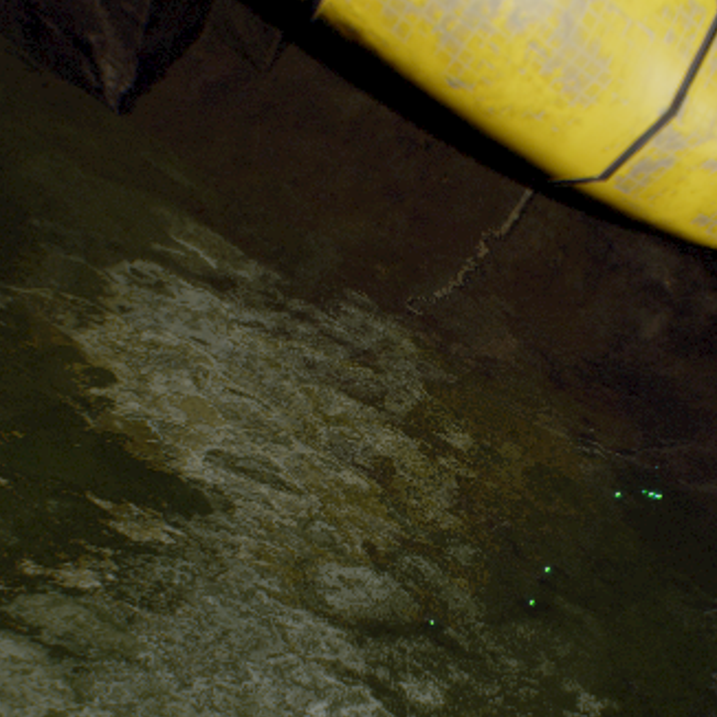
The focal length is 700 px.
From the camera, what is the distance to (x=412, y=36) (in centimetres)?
105

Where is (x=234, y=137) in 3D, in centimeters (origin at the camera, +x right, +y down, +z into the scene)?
(-27, -49, 172)

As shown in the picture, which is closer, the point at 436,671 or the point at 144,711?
the point at 144,711

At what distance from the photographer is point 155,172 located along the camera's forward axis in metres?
1.63

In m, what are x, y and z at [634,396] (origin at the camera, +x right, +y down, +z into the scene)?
(0.76, 0.11, 1.85)

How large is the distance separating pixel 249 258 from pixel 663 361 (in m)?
1.13

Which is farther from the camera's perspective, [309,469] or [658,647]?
[658,647]

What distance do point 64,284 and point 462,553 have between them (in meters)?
0.97

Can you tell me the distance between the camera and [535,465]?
66.6 inches

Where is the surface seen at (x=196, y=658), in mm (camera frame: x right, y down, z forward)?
(-300, 569, 1309)

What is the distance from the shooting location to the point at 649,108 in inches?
42.2

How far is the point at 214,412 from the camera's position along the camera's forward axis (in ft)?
4.73

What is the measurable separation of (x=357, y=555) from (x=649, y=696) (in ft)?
2.66

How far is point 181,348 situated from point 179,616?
0.53 m

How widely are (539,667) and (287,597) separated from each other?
58 centimetres

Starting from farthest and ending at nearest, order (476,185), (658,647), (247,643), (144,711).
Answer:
(476,185), (658,647), (247,643), (144,711)

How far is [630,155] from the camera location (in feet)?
3.74

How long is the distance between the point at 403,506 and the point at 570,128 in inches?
32.3

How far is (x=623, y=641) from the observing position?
157 cm

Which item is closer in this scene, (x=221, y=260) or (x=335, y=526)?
(x=335, y=526)

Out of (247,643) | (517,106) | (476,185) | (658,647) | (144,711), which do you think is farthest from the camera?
(476,185)

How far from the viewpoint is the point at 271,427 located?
1.48m

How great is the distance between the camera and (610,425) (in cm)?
181
